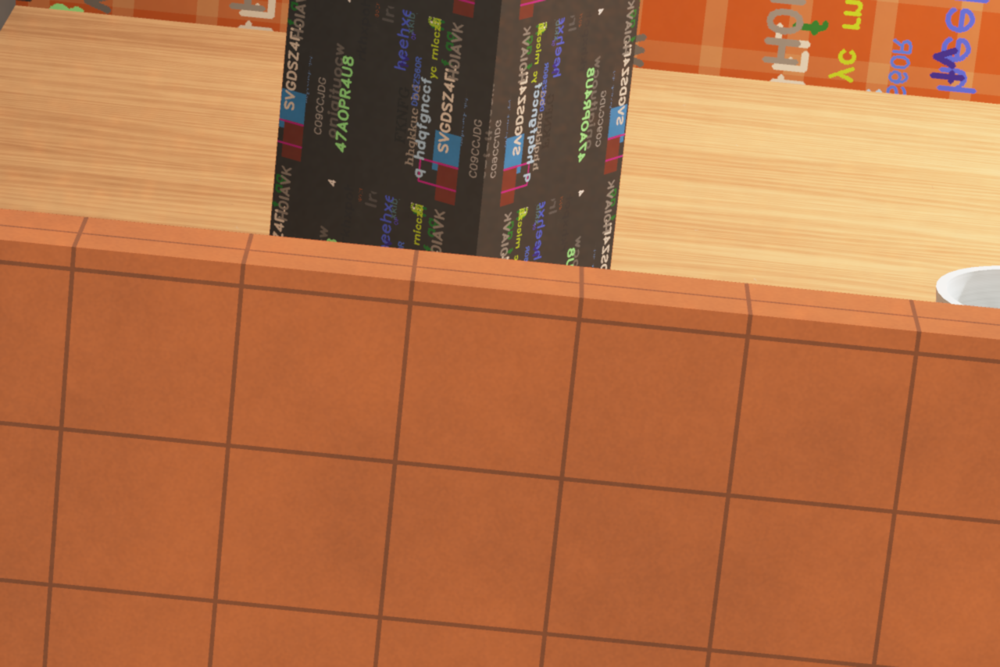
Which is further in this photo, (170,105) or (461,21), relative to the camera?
(170,105)

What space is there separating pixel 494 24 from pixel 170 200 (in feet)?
1.635

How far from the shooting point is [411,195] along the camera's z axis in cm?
113.7

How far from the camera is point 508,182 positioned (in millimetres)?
1133

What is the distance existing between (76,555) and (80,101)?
3.141ft

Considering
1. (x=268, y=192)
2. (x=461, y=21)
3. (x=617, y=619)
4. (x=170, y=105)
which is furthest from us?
(x=170, y=105)

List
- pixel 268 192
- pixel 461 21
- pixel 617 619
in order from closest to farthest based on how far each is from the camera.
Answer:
pixel 617 619, pixel 461 21, pixel 268 192

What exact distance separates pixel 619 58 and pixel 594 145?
0.026 metres

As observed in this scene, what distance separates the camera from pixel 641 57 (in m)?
1.868

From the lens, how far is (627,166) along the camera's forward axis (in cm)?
170.4

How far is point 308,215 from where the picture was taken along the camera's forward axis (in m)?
1.159

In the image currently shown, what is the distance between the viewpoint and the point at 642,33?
186.5 centimetres

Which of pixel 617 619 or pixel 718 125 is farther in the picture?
pixel 718 125

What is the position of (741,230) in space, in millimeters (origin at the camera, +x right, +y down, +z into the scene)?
(96, -41, 1629)

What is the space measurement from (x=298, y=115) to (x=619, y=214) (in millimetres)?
492

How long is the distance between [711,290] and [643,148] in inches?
38.05

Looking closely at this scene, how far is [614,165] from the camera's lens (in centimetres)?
117.9

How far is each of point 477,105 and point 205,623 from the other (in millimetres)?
362

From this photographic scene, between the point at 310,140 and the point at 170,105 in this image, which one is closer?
the point at 310,140

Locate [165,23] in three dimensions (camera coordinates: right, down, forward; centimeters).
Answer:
(-15.2, -14.1, 186.2)

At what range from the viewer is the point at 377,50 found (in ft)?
3.718

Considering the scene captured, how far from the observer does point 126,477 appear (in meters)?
0.771

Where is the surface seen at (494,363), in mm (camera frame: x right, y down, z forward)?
(-1, 6, 763)
